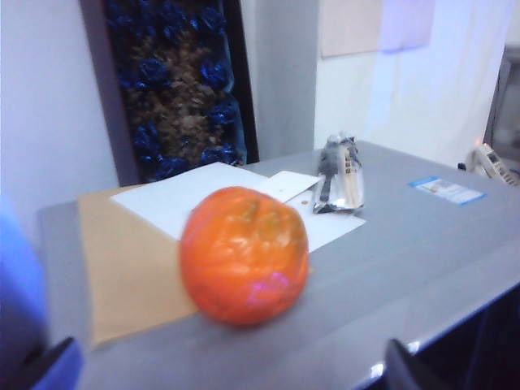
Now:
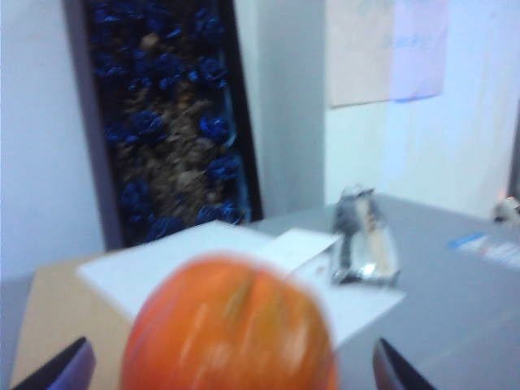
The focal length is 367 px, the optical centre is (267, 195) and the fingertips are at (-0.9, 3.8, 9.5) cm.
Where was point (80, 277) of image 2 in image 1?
[115, 204]
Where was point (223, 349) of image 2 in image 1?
[242, 240]
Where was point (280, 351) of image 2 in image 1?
[275, 241]
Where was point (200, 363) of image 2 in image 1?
[228, 248]
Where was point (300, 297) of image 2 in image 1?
[288, 211]
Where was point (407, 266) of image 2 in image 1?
[372, 201]
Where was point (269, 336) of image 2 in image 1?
[268, 233]
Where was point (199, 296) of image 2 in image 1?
[226, 209]
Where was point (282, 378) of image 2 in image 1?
[276, 256]
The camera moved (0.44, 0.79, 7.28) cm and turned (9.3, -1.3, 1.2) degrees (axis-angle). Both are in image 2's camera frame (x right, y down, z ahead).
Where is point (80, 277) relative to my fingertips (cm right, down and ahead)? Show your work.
In image 1: (115, 204)
Lens distortion: small
Corrected for the turn = (115, 204) rotated by (-9.3, 1.3, -1.2) degrees = (123, 267)
Shift in x = 123 − 80 = 43 px
Pixels from centre = 123 − 267 = -144 px
Depth = (focal length × move right − pixels from centre × move ahead) / shift = (367 × 0.44 − (-144) × 7.28) / 43 = (161.48 − (-1048.32)) / 43 = 1209.8 / 43 = 28.1 cm
Right of the camera ≈ -14.1 cm
Down from the camera ≈ 6.2 cm
Offset = (right, down, depth) − fingertips = (-14.1, 6.2, 28.1) − (-0.9, 3.8, 9.5) = (-13.2, 2.4, 18.6) cm
Is that point where the fingertips would close? no
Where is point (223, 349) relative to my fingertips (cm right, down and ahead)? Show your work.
In image 1: (242, 240)
Lens distortion: small
Corrected for the turn = (242, 240) rotated by (-9.3, 1.3, -1.2) degrees = (251, 303)
Shift in y = 303 − 349 = -46 px
Pixels from centre = 303 − 195 = 108 px
Depth = (focal length × move down − pixels from centre × move ahead) / shift = (367 × 0.79 − 108 × 7.28) / (-46) = (289.93 − 786.24) / (-46) = -496.31 / (-46) = 10.8 cm
Right of the camera = (x − centre x) × depth / focal length = (223 − 267) × 10.8 / 367 = -1.3 cm
Down from the camera = (y − centre y) × depth / focal length = (349 − 195) × 10.8 / 367 = 4.5 cm
Offset = (right, down, depth) − fingertips = (-1.3, 4.5, 10.8) − (-0.9, 3.8, 9.5) = (-0.4, 0.7, 1.3) cm
Is that point where the fingertips would close? maybe
